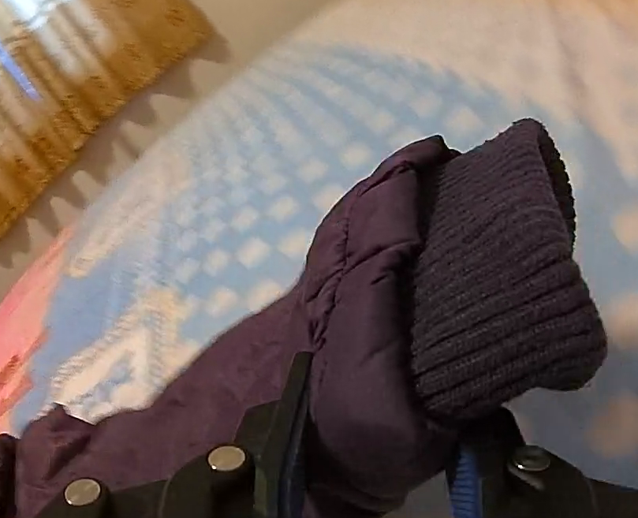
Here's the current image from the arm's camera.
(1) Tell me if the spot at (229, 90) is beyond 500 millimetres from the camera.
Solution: Yes
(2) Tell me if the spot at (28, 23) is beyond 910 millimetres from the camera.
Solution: Yes
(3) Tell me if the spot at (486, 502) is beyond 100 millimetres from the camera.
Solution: No
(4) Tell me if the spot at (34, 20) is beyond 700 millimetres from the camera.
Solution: Yes
